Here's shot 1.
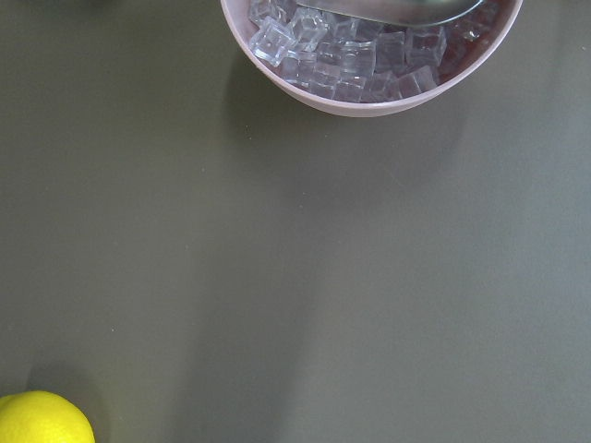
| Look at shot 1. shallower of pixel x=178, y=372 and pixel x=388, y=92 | pixel x=388, y=92 |
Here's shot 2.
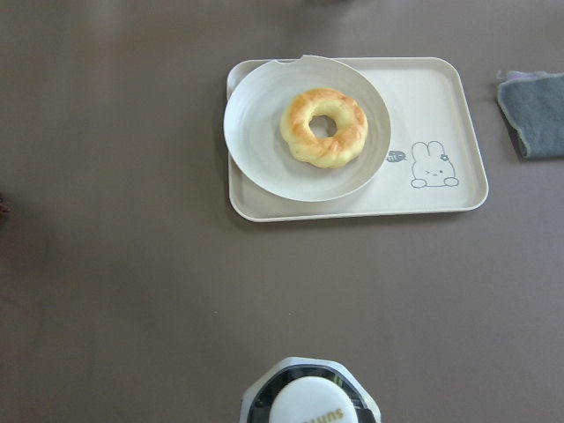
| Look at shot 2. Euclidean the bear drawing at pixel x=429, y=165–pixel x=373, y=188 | 0.08 m |
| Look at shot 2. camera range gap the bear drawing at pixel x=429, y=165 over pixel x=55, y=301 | 0.08 m |
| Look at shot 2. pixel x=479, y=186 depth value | 0.49 m |
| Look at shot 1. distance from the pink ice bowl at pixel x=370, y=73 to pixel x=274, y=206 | 0.13 m |
